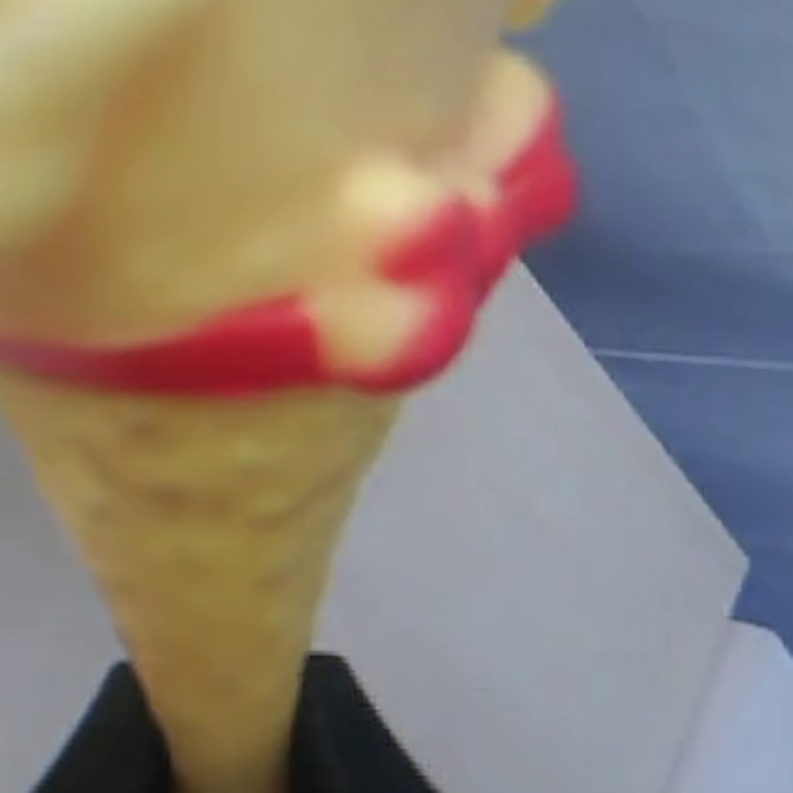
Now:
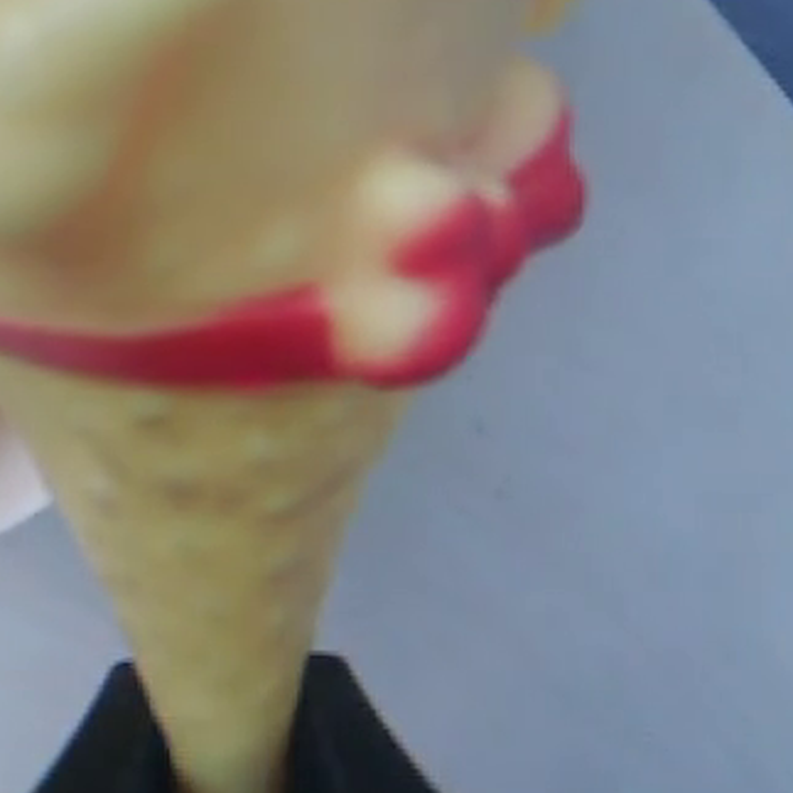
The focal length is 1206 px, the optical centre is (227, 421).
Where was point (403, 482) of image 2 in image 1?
hidden
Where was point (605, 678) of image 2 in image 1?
hidden
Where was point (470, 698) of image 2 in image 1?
hidden
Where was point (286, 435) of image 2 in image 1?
moved
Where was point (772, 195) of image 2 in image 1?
hidden
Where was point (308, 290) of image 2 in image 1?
moved
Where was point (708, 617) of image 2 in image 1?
[408, 634]
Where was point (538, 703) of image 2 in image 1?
hidden
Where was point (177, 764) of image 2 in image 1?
moved
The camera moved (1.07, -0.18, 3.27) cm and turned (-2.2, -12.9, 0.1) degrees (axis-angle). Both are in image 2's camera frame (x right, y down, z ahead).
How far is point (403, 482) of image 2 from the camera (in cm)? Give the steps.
Same point in image 1: hidden, so can't triangulate
Estimated depth: about 36.6 cm
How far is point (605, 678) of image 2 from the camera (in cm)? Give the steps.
Same point in image 1: hidden, so can't triangulate
Estimated depth: about 41.2 cm
